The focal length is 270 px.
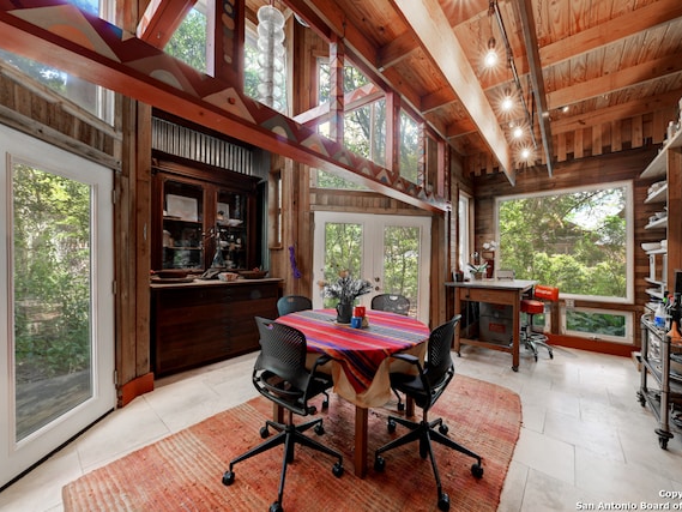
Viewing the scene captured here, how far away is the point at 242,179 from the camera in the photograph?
422 centimetres

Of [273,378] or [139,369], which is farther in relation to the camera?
[139,369]

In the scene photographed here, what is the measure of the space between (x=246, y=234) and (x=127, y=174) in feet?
6.25

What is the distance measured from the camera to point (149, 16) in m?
1.36

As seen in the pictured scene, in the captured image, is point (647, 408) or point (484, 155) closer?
point (647, 408)

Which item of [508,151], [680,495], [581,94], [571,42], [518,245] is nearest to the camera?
[680,495]

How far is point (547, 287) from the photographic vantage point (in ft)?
12.6

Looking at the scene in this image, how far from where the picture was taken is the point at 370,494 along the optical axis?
1.53 meters

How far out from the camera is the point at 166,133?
358 cm

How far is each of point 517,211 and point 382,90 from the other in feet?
10.8

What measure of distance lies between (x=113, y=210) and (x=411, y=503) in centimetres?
303

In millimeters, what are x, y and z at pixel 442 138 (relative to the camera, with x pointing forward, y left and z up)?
(3737, -1443, 1649)

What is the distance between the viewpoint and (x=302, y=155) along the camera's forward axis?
1948mm

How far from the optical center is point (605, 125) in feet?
11.8

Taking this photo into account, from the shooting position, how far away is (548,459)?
5.75 ft

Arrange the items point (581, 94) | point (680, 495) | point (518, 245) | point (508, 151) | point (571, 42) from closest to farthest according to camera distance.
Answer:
point (680, 495), point (571, 42), point (581, 94), point (508, 151), point (518, 245)

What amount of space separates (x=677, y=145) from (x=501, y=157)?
1.46 meters

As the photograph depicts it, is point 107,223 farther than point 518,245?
No

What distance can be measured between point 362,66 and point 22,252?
9.27ft

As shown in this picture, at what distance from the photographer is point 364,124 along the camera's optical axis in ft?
12.8

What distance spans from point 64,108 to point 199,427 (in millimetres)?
2499

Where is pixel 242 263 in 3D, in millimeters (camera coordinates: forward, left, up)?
(4308, 1509, -112)

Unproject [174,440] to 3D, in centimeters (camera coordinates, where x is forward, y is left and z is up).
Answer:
(203, 120, -134)
